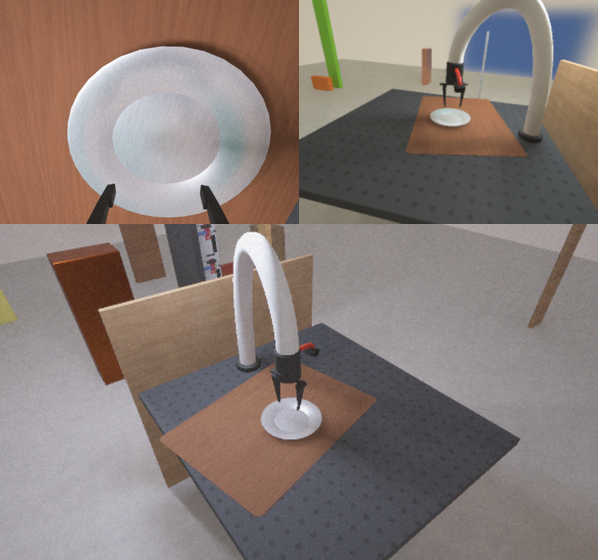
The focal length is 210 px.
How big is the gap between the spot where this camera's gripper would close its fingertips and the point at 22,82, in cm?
15.0

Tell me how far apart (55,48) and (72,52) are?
0.045 feet

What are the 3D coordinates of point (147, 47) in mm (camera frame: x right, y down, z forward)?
(-2, -53, 167)

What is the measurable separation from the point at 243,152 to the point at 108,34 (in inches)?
6.25

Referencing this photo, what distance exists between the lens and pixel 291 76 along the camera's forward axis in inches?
6.76

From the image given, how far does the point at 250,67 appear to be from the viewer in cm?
17.0

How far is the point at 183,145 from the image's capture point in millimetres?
201

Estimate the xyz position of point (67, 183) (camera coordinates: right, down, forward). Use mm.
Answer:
(-94, 82, 236)

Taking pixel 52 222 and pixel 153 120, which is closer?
pixel 153 120

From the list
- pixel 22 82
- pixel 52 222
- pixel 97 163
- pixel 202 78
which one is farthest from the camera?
pixel 52 222

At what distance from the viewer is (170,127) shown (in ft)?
0.63

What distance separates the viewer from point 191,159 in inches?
8.18

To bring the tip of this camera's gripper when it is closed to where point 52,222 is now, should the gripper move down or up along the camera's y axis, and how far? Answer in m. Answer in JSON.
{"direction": "down", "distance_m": 0.087}

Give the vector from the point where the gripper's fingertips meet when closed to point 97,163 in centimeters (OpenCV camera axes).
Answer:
(-5.8, -0.4, 5.5)

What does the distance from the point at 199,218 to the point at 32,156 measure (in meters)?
0.21

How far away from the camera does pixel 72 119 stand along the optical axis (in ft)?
0.60

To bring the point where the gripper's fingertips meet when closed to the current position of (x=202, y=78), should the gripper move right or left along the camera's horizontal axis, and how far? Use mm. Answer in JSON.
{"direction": "right", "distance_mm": 36}

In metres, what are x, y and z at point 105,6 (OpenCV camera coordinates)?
(-0.033, -0.080, 0.156)

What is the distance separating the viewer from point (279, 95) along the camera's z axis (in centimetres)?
17.9

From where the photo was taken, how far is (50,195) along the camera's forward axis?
24.5 cm

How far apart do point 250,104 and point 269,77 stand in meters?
0.03

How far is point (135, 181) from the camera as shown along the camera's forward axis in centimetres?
22.1

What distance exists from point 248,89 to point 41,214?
278 millimetres

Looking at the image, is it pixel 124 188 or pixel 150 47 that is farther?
pixel 124 188

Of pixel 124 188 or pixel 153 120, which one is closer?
pixel 153 120

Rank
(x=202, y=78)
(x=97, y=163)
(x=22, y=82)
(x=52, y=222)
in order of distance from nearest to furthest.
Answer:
(x=202, y=78)
(x=22, y=82)
(x=97, y=163)
(x=52, y=222)

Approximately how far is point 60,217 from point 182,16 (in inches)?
10.64
